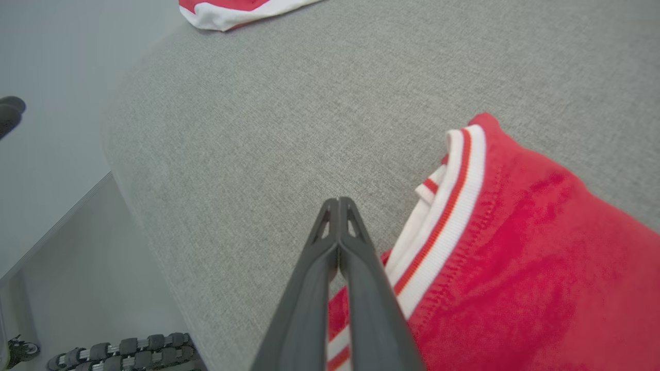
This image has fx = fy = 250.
Who's farther from the camera here, the point at <191, 17> or the point at <369, 36>?
The point at <191, 17>
Give me the range from the camera to the point at <355, 133>. Give it in m.
0.168 meters
Camera-to-point at <66, 326> range in m?
0.545 meters
